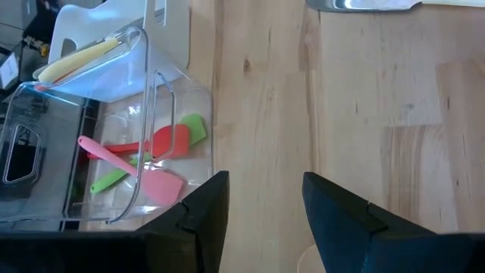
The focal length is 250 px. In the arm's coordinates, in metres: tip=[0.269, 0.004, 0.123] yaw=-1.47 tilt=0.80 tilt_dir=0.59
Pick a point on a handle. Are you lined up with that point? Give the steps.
Handle: pixel (63, 67)
Spot straight below the gripper: (318, 202)
Gap right in the picture ~ -0.288 m
Gap up in the picture ~ 0.175 m
Picture right, in the arm's axes = (cos(yaw), sin(yaw)) = (cos(-1.47), sin(-1.47)) = (0.101, -0.995)
Picture up, in the arm's axes = (-sin(yaw), cos(yaw)) = (0.995, 0.101)
Move = gap right * picture right + gap up * picture up = -0.288 * (0.101, -0.995) + 0.175 * (0.995, 0.101) = (0.145, 0.304) m
Target = tip + move = (0.269, 0.004) + (0.145, 0.304) = (0.414, 0.308) m
Distance to move = sqrt(0.145**2 + 0.304**2) = 0.337 m
Lined up (within 0.02 m)? 0.337 >= 0.02, so no
